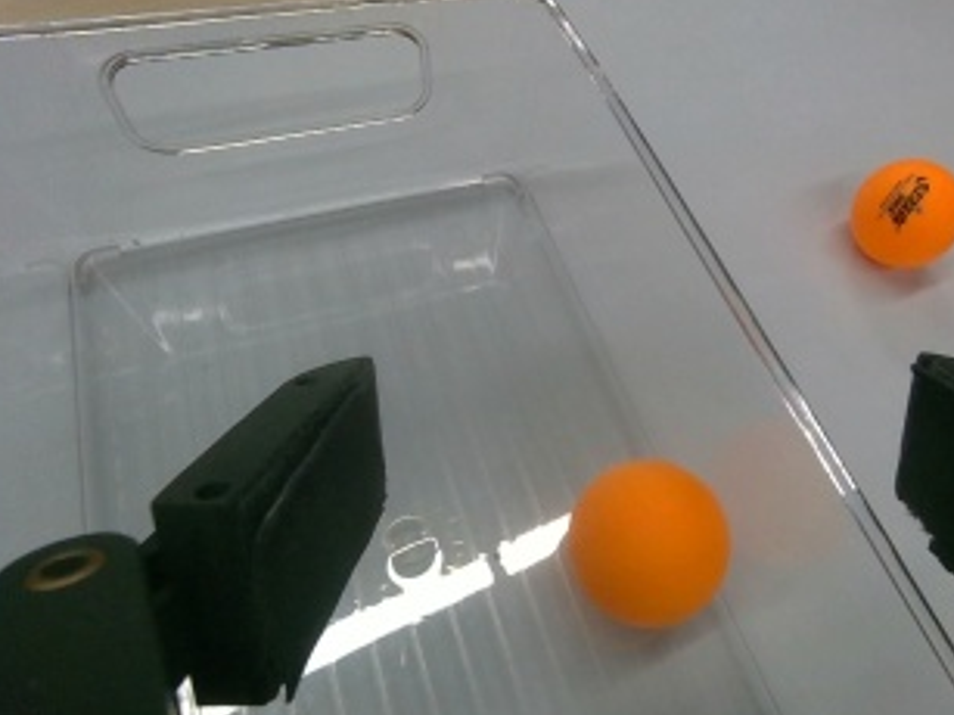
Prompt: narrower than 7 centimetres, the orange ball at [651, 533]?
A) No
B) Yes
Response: B

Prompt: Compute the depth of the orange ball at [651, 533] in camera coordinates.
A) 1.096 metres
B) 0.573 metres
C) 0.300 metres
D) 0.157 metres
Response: D

